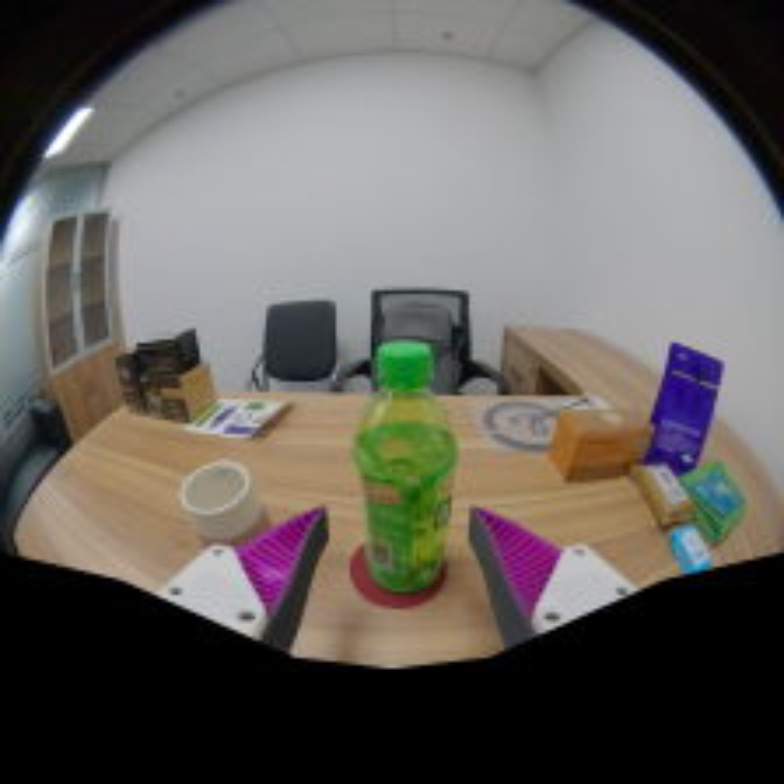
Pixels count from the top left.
If you cut the photo vertically between the white cup and the green plastic bottle @ (404, 467), would the green plastic bottle @ (404, 467) be on the right-hand piece?
yes

If the camera pans steadily, which direction, right or left, keeps the white cup in view the longest?
left

If someone blew on the round silver dish @ (523, 425) from the side facing away from the middle of the photo, which way would it drift in the image, left or right?
left

Which way, right or left, should you tell someone standing in front of the camera and facing it to turn so the brown box @ (596, 442) is straight ahead?
left

